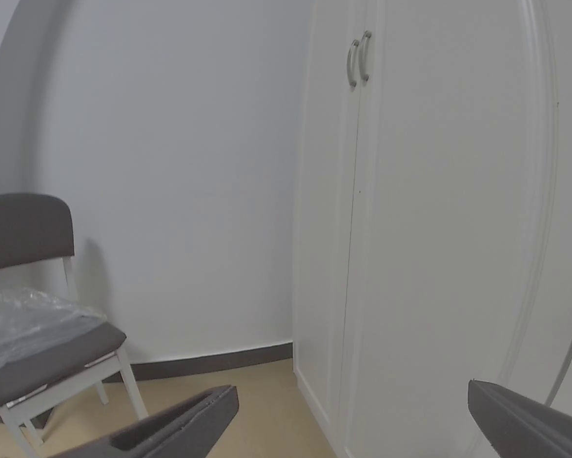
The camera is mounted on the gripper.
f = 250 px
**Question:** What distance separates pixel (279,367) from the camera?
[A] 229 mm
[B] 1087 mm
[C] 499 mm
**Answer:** [B]

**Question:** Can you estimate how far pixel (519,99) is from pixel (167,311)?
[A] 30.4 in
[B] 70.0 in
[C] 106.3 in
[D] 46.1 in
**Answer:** [D]

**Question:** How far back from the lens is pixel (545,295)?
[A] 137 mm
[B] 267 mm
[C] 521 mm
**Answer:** [A]

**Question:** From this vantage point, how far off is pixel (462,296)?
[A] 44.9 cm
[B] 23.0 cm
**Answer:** [B]

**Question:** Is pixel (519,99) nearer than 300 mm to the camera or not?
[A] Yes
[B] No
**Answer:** [A]

